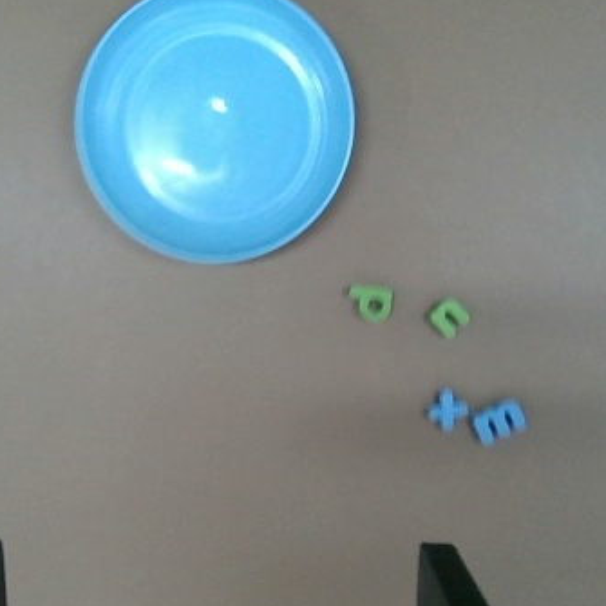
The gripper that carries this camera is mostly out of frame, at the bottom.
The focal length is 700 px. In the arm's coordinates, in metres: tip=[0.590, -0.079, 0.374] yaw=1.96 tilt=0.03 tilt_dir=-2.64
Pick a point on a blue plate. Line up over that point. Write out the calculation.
Blue plate: at (216, 100)
Where the gripper would land: (245, 370)
Error right in the image ~ -0.017 m
Error up in the image ~ 0.204 m
Image right, in the arm's axes = (cos(yaw), sin(yaw)) = (cos(1.96), sin(1.96)) = (-0.379, 0.925)
Image up, in the arm's axes = (-sin(yaw), cos(yaw)) = (-0.925, -0.379)
Move = error right * image right + error up * image up = -0.017 * (-0.379, 0.925) + 0.204 * (-0.925, -0.379) = (-0.182, -0.093) m
Target = tip + move = (0.590, -0.079) + (-0.182, -0.093) = (0.408, -0.172) m
Distance to move = sqrt((-0.182)**2 + (-0.093)**2) = 0.204 m
Lined up to begin with (within 0.02 m)? 0.204 >= 0.02, so no
